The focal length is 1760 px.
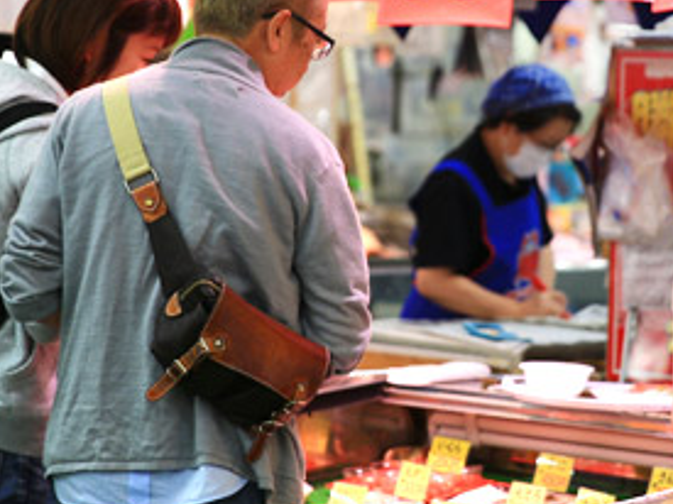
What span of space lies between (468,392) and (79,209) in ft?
5.94

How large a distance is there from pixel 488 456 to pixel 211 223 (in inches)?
66.8

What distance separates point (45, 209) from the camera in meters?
3.10

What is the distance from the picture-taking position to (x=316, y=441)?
4.49 m

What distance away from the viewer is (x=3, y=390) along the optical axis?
3425 millimetres

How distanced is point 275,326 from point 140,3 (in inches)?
34.7

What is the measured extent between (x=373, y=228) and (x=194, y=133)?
7.68 m

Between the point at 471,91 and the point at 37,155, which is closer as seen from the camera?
the point at 37,155

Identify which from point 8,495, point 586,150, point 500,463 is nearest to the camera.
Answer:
point 8,495

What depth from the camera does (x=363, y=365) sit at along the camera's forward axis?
17.7 feet

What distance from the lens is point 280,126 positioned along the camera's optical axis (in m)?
3.02

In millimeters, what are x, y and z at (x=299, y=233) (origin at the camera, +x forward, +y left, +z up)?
(3060, 63, 32)

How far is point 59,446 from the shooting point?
305 cm

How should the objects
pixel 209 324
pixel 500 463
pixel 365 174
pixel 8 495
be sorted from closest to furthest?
pixel 209 324
pixel 8 495
pixel 500 463
pixel 365 174

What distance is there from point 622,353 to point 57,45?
2.53m

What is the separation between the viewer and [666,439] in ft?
13.4

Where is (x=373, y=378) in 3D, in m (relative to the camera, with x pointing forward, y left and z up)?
(4.61, -0.10, -0.33)

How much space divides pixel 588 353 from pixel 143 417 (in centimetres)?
300

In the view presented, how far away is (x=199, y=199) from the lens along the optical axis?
296 cm

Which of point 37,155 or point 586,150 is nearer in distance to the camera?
point 37,155

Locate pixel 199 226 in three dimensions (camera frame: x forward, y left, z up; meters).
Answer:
(2.96, 0.23, 0.04)

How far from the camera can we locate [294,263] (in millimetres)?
3096
